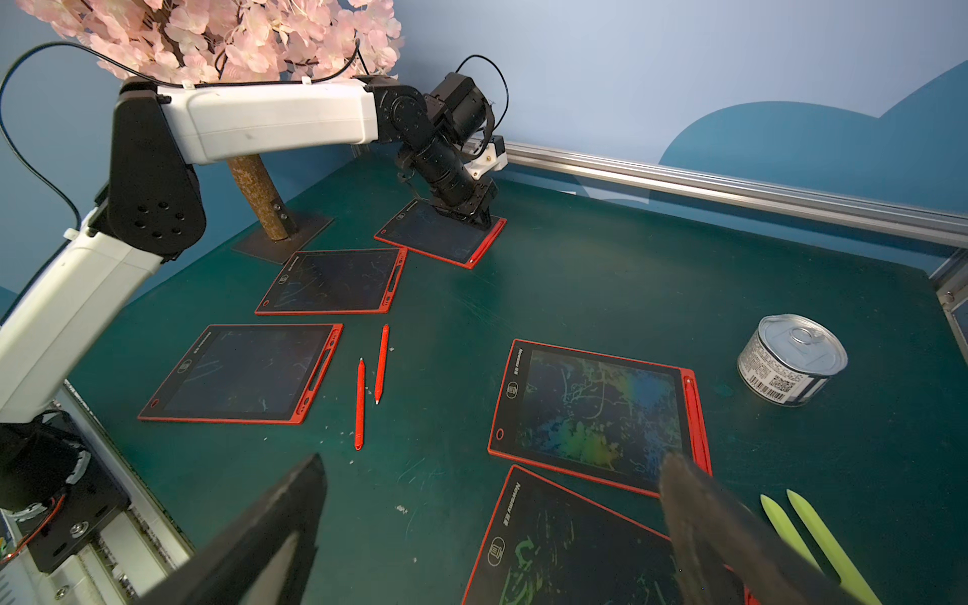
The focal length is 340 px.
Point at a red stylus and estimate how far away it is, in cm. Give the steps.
Position in the image: (361, 370)
Edges: (358, 450), (362, 358)
Span in the image = √((362 − 358)² + (450 − 358)²) = 92 px
Physical span ≈ 11.5 cm
Depth = focal length × physical span / span in the image = 340 × 11.5 / 92 = 42.5 cm
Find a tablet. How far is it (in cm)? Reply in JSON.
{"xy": [250, 372], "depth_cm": 47.1}
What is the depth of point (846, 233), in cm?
53.2
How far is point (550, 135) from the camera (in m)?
0.676
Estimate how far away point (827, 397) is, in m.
0.389
